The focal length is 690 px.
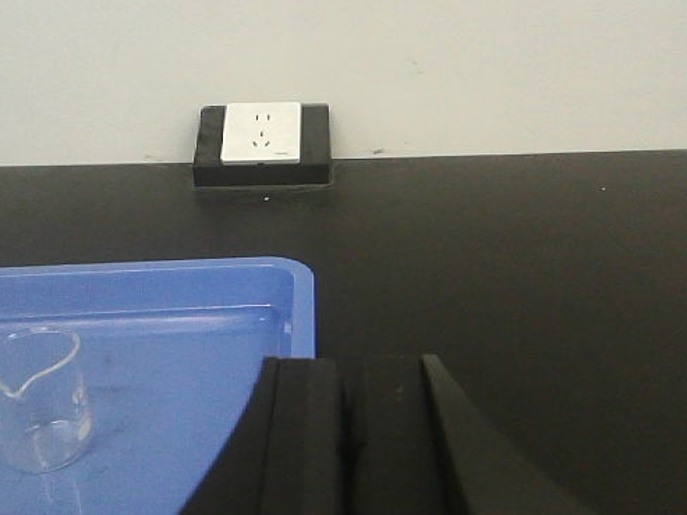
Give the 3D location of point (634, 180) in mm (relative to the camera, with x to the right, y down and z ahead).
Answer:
(302, -81, 715)

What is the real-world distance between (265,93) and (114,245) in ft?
0.909

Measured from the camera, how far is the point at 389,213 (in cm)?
65.8

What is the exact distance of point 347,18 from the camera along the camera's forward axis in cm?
75.6

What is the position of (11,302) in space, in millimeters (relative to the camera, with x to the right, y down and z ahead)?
(-236, 32, 498)

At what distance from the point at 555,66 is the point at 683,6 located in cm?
14.7

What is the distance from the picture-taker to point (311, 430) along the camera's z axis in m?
0.094

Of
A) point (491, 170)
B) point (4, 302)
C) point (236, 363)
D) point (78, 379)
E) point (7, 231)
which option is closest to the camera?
point (78, 379)

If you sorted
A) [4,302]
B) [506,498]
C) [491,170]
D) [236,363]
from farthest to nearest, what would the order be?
[491,170] > [4,302] > [236,363] > [506,498]

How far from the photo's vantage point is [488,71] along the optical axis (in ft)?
2.569

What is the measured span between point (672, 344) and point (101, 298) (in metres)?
0.393

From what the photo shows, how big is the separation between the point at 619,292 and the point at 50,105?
2.121 ft

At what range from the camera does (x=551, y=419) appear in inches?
15.57

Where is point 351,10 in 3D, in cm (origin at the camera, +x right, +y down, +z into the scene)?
(0.9, -27.4, 75.2)

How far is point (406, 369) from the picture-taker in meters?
0.111

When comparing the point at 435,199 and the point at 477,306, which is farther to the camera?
the point at 435,199

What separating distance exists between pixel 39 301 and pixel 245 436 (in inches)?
17.80

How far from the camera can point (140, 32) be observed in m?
0.763

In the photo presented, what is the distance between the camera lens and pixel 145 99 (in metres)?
0.797

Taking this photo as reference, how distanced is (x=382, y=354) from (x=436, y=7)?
0.458 meters

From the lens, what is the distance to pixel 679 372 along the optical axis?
1.413 feet

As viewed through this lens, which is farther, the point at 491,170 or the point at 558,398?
the point at 491,170

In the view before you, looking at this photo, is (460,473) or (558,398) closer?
(460,473)
